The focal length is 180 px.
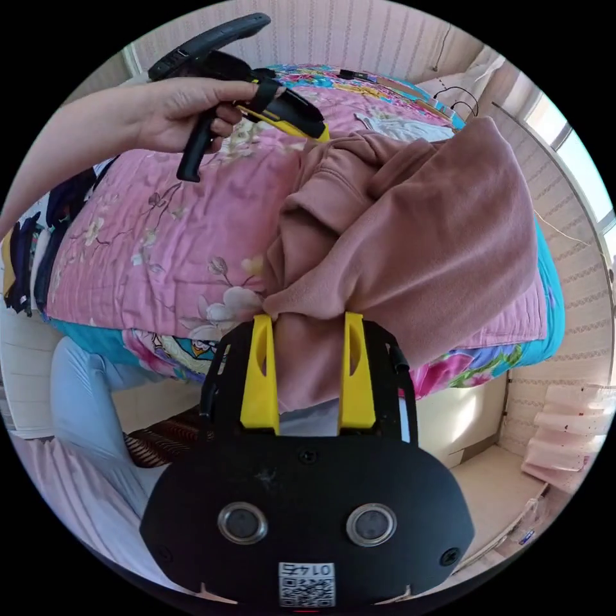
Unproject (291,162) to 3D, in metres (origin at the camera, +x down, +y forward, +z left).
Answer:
(-0.245, 0.234, 0.024)

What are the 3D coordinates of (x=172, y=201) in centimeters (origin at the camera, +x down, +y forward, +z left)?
(-19.9, 23.2, 23.8)

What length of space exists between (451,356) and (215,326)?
0.315 metres

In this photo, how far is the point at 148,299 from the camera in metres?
0.203

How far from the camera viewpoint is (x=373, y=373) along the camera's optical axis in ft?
0.247

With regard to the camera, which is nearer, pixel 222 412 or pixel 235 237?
pixel 222 412

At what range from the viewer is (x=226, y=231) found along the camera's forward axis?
0.216 meters

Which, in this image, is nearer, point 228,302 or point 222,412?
point 222,412

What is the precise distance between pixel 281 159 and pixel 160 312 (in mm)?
304

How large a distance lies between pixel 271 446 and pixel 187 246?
0.880 ft

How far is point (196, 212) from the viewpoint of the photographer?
0.225 m

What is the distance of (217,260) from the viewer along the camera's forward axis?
21.0cm

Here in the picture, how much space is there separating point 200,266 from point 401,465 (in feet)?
0.861

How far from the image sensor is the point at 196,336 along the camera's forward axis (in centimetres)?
20.9

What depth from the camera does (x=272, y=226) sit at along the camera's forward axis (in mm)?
217

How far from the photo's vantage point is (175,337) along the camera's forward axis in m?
0.209

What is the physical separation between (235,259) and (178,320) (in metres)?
0.112

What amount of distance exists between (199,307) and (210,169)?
25.9cm

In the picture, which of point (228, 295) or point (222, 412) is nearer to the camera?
point (222, 412)

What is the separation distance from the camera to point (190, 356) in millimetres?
212

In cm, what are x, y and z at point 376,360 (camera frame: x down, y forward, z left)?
(2.2, 8.1, -3.3)
